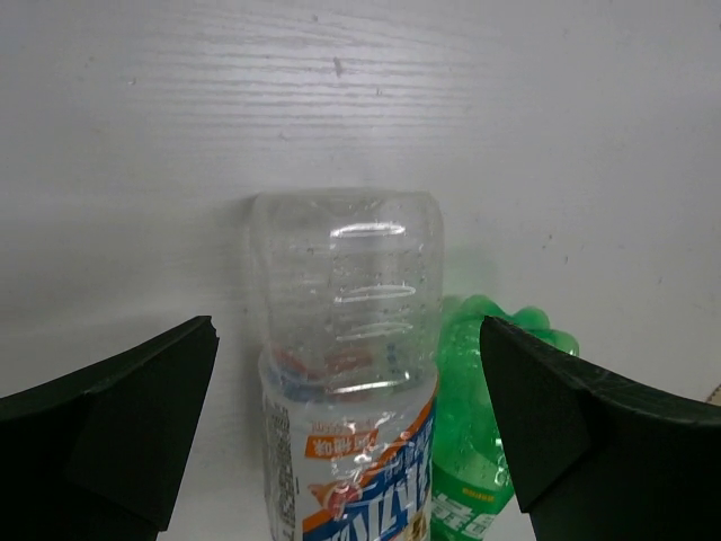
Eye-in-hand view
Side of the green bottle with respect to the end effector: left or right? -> Right
